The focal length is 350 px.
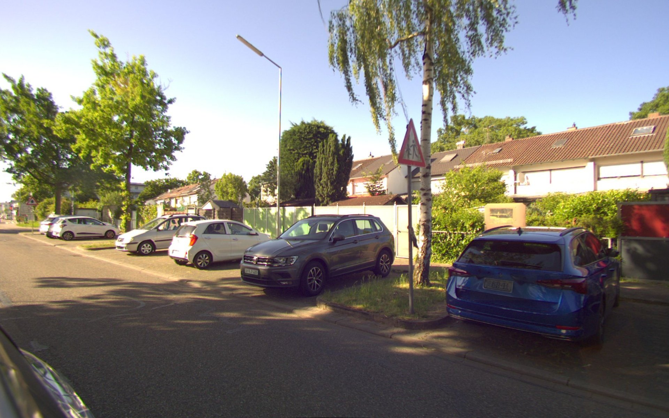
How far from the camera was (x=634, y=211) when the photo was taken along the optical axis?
8140 millimetres

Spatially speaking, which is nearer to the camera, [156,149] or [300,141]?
[156,149]

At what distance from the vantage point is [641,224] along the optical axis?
26.4 feet

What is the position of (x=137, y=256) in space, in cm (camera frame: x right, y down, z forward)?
(-765, 190, 1386)

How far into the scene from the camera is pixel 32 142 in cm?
2800

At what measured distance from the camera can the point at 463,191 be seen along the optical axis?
2204cm

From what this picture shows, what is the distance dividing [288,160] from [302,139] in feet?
5.73

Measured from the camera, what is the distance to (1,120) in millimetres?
30894

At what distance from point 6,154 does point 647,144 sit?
49.5 metres

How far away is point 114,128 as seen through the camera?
16727mm

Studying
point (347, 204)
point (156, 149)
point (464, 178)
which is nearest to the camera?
point (347, 204)

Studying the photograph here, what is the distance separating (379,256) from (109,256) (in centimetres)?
1153

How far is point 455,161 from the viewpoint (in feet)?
106

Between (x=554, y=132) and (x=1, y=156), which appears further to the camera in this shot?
(x=1, y=156)

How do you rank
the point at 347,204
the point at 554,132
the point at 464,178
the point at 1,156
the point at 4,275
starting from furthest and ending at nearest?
1. the point at 1,156
2. the point at 554,132
3. the point at 464,178
4. the point at 347,204
5. the point at 4,275

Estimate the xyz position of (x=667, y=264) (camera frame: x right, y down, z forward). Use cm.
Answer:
(750, 122, 772)

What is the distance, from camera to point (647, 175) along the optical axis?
2066 cm

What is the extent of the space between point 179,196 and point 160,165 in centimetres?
5133

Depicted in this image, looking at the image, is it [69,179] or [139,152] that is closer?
[139,152]

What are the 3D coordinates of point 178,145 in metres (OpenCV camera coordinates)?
(-8.20, -3.29, 18.94)

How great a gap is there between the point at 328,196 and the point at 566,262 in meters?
12.2

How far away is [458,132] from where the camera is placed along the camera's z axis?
51058 mm

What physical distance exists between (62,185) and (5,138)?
5.70m
